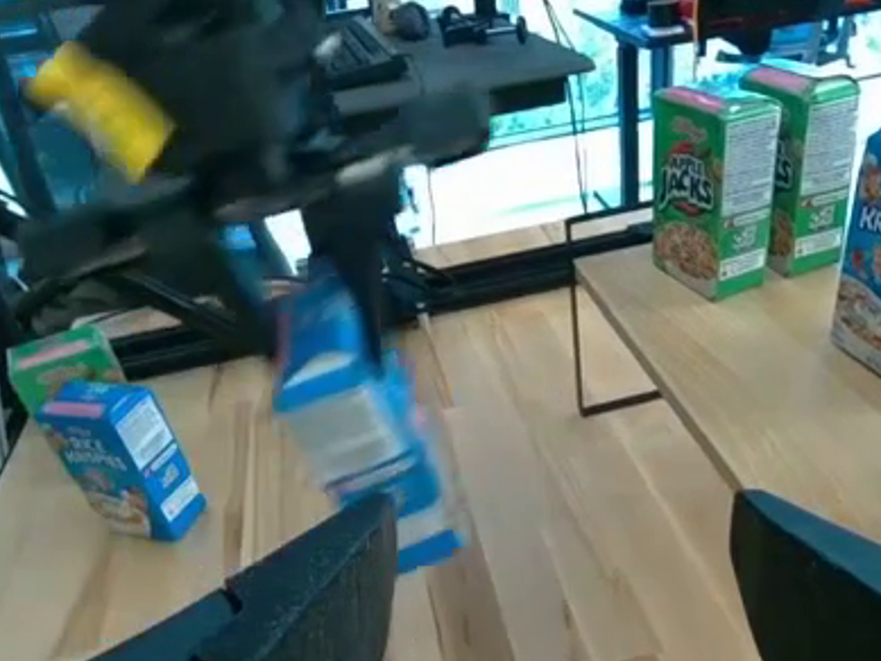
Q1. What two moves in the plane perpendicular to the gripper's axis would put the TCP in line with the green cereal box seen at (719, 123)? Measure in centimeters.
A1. Right 11 centimeters; up 5 centimeters.

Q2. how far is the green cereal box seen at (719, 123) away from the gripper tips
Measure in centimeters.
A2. About 38 centimeters.

